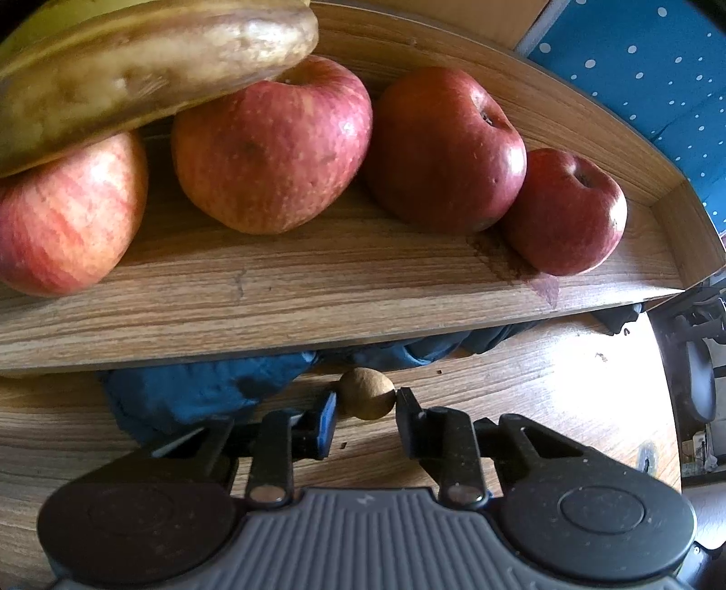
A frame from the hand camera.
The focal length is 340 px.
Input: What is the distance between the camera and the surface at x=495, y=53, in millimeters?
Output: 113
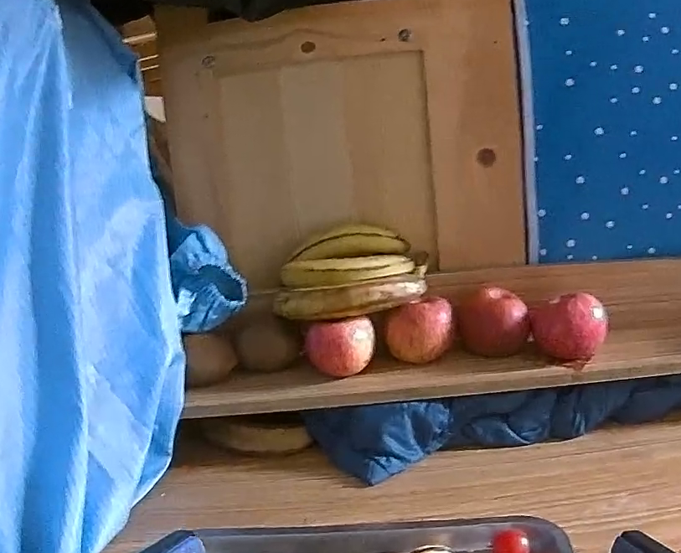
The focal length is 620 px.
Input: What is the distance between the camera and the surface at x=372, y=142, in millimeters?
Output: 607
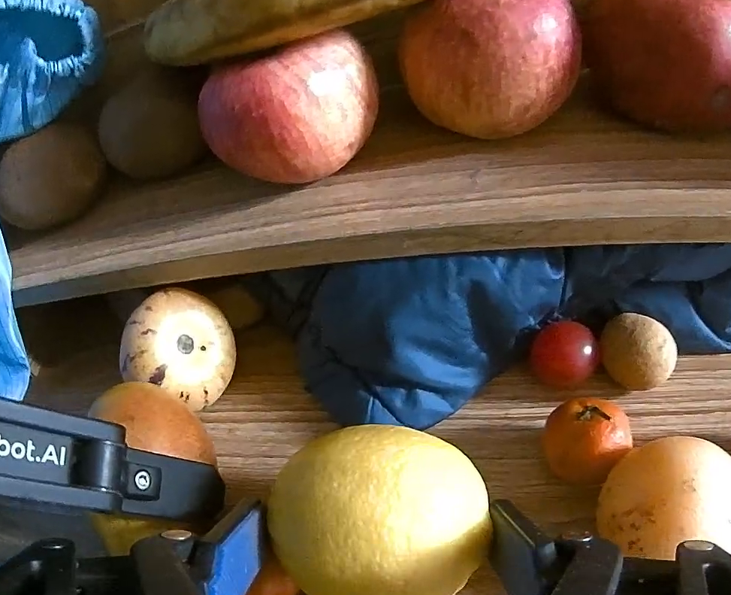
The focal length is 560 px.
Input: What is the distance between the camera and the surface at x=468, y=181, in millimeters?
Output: 187
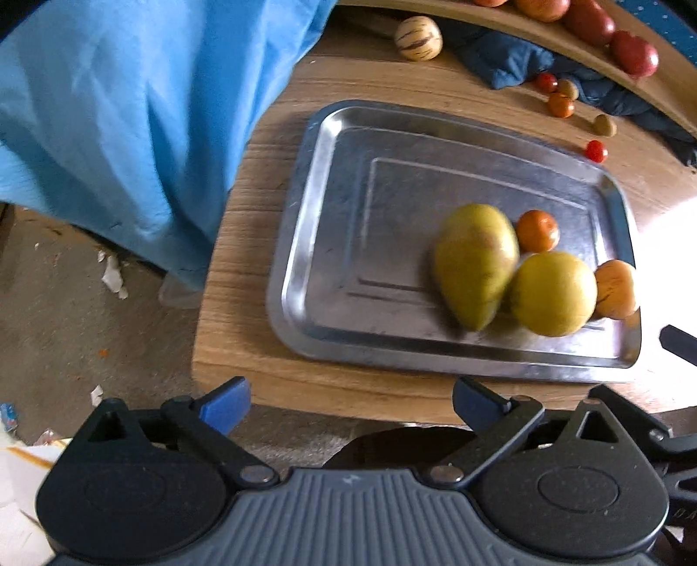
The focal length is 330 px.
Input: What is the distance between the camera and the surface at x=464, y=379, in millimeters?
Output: 127
